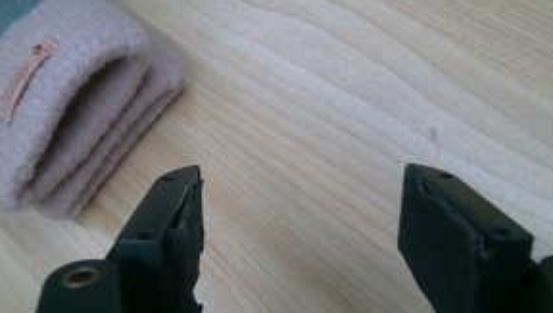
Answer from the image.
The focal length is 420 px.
Of the surface at (546, 68) and the surface at (96, 277), the more remote from the camera is the surface at (546, 68).
Measured from the camera, the surface at (221, 223) is 16 centimetres away.
Along the camera's viewing axis, the surface at (242, 175) is 16 centimetres out.
The camera sees the surface at (227, 273) at a depth of 15 centimetres.
